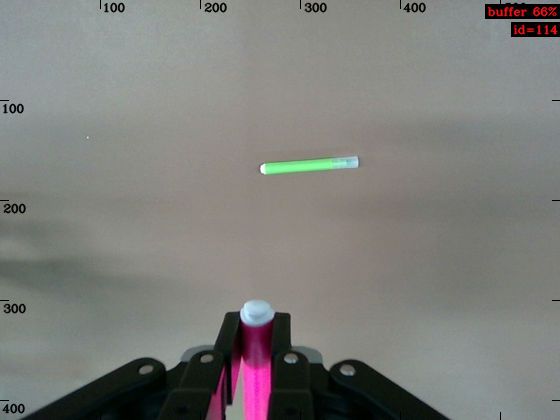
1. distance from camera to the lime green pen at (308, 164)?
Around 18.3 inches
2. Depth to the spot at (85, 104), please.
Around 17.7 inches
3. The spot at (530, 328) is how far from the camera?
Around 22.0 inches
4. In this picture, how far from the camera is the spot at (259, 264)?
Around 21.1 inches
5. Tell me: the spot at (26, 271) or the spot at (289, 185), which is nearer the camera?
The spot at (289, 185)
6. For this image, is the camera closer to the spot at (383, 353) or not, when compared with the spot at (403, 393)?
No
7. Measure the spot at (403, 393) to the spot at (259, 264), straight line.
Around 17.4 inches
